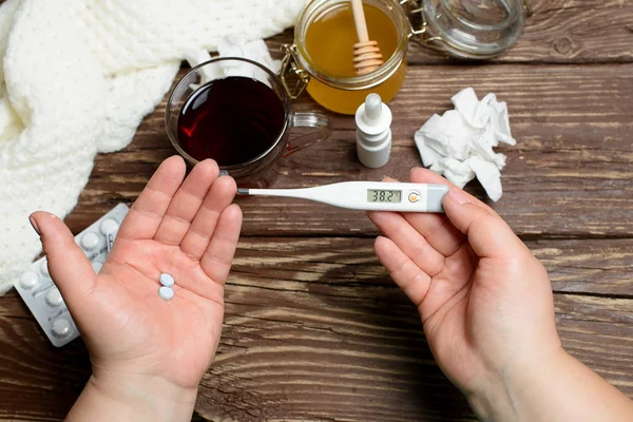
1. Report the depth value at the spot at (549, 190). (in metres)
0.749 metres
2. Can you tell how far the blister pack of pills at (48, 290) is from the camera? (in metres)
0.744 metres
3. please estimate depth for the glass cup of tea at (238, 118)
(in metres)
0.737 metres
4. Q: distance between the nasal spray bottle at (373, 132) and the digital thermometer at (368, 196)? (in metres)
0.057 metres
